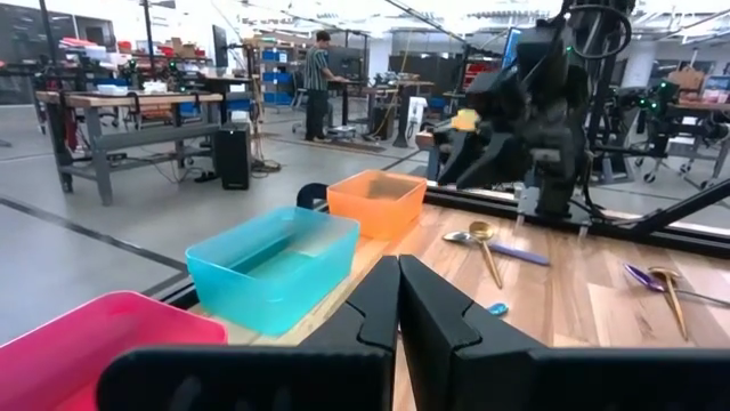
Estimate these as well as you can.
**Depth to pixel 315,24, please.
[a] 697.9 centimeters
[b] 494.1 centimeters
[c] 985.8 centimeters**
[b] 494.1 centimeters

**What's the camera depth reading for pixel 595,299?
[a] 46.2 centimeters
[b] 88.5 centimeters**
[a] 46.2 centimeters

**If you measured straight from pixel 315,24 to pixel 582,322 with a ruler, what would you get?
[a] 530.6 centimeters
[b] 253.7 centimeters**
[a] 530.6 centimeters

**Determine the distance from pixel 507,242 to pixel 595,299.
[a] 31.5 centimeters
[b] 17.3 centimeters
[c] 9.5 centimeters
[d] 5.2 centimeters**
[b] 17.3 centimeters

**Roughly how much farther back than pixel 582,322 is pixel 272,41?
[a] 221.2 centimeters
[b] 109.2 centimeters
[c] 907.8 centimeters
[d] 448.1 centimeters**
[d] 448.1 centimeters

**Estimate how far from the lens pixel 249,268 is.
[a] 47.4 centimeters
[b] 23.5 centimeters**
[a] 47.4 centimeters

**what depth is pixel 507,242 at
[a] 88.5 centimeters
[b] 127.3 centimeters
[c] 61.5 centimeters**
[c] 61.5 centimeters

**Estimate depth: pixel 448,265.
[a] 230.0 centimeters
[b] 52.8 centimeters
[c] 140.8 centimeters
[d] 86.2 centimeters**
[b] 52.8 centimeters

